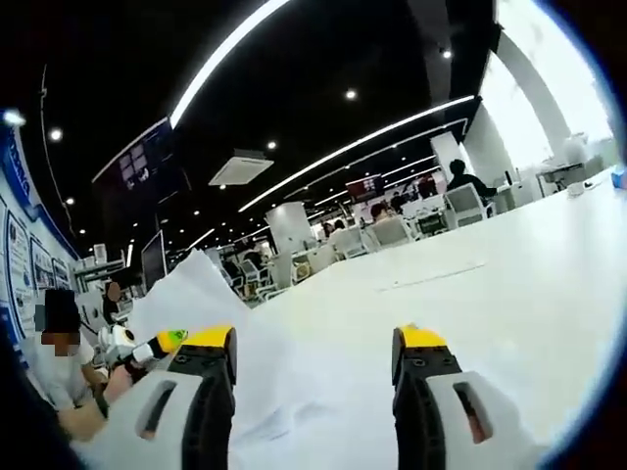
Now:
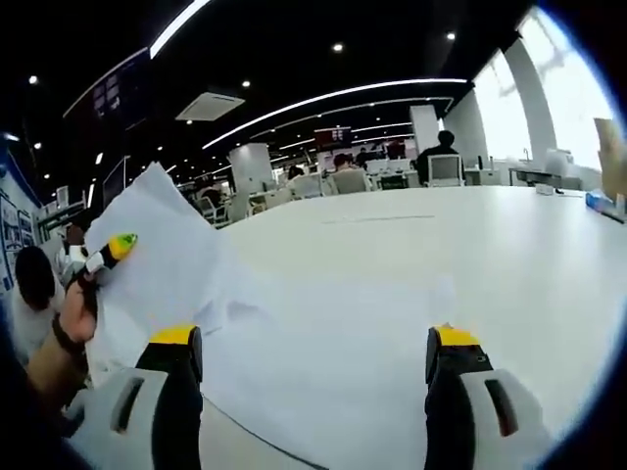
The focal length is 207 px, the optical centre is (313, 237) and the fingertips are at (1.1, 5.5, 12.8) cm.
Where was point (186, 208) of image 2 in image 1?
[229, 296]
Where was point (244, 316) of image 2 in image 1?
[310, 419]
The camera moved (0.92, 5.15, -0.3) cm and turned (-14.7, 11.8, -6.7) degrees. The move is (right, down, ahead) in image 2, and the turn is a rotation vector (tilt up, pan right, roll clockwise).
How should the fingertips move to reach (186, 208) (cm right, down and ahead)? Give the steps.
Match in image 1: (229, 296)
Lens distortion: too large to triangulate
Depth ≈ 25.9 cm
Right of the camera ≈ -18.6 cm
Down from the camera ≈ -4.3 cm
Offset = (right, down, depth) - fingertips = (-18.6, -4.3, 25.9) - (1.1, 5.5, 12.8) = (-19.7, -9.8, 13.1) cm
Between the fingers? no
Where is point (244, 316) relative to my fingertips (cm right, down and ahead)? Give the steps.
Match in image 1: (310, 419)
Lens distortion: too large to triangulate
Depth ≈ 20.2 cm
Right of the camera ≈ -7.4 cm
Down from the camera ≈ 8.5 cm
Offset = (right, down, depth) - fingertips = (-7.4, 8.5, 20.2) - (1.1, 5.5, 12.8) = (-8.5, 3.0, 7.4) cm
Between the fingers? no
